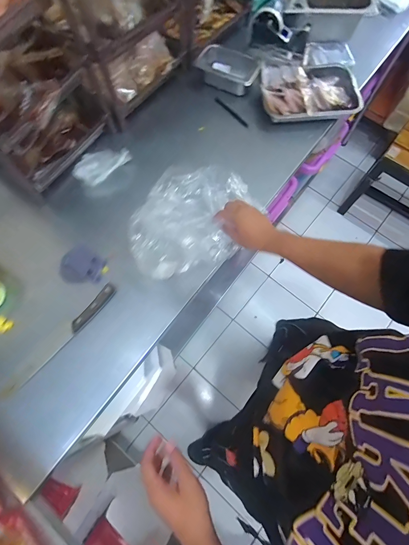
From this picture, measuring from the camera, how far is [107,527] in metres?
0.929

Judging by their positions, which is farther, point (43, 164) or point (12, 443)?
point (43, 164)

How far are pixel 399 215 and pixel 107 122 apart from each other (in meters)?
1.441

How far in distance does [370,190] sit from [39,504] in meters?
1.722

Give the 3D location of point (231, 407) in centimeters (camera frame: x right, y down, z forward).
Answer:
(11.5, 58.7, 128.7)

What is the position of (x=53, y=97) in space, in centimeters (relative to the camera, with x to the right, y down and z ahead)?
(-29.0, -33.6, 54.7)

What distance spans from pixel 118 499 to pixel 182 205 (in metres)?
0.997

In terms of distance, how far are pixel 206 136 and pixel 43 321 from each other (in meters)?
0.649

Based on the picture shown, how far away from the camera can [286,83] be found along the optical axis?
0.741 meters

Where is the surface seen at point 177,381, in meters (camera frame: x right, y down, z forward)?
(-0.121, 0.481, 1.293)

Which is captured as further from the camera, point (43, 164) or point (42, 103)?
point (43, 164)

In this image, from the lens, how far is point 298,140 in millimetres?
733

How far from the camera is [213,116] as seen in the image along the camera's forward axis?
783 mm

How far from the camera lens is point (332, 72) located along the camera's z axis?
781 millimetres

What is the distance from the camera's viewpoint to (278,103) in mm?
719

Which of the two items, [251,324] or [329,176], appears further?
[329,176]

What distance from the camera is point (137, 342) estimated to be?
2.798 ft

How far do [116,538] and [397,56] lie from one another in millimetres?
2158

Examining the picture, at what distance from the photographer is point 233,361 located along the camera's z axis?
1360 mm

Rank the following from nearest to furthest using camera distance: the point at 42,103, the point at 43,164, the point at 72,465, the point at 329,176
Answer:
the point at 42,103 < the point at 43,164 < the point at 72,465 < the point at 329,176

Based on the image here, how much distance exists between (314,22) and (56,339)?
1100 millimetres

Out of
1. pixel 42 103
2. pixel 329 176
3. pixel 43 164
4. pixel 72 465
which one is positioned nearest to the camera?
pixel 42 103

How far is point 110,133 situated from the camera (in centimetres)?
74.9
